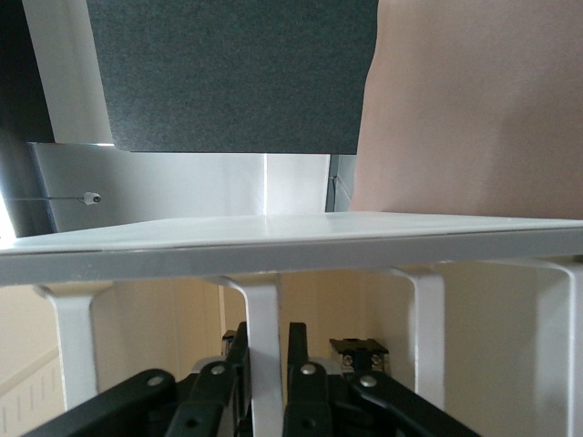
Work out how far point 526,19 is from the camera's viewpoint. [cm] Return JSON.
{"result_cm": 21.4}
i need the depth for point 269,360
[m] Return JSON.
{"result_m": 0.136}
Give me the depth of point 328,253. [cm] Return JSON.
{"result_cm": 12.8}
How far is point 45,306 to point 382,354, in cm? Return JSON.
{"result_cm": 19.5}
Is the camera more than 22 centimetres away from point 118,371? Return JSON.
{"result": false}
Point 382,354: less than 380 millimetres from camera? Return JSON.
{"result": true}
